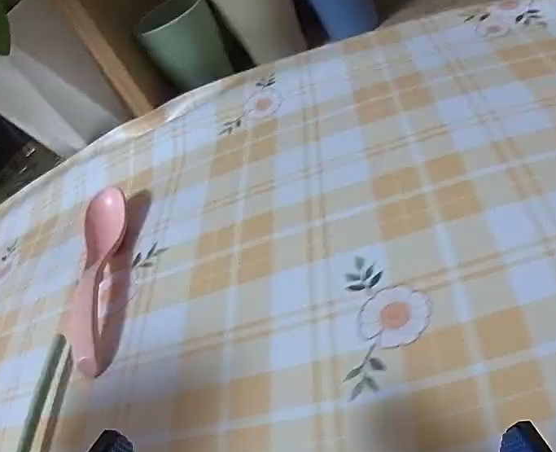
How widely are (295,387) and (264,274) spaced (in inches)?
2.72

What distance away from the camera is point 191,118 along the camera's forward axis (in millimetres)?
395

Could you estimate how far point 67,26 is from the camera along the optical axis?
40.4cm

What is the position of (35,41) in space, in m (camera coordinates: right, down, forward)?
(-0.215, -0.170, 0.391)

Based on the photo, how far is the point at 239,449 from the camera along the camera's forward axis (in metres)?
0.183

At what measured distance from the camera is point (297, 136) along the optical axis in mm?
326

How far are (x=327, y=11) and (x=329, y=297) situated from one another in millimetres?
327

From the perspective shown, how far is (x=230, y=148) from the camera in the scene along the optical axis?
0.352 m

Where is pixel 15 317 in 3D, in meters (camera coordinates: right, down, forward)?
(-0.197, 0.061, 0.335)

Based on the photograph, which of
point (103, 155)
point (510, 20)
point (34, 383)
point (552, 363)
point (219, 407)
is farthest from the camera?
point (103, 155)

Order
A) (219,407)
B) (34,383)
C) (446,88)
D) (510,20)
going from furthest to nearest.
(510,20) → (446,88) → (34,383) → (219,407)

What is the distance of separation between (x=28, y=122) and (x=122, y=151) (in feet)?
0.426

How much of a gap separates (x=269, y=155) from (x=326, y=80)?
0.087 m

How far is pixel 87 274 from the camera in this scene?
0.299 meters

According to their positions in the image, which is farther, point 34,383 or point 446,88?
point 446,88

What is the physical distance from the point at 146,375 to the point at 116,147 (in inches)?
9.91

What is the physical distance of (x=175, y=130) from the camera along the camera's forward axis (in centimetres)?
39.5

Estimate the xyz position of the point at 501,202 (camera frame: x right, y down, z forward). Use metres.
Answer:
(0.101, -0.013, 0.214)

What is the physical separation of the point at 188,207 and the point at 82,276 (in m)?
0.081

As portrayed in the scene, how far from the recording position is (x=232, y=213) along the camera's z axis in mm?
296

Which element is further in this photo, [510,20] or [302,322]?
[510,20]

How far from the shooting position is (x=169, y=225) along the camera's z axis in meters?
0.318
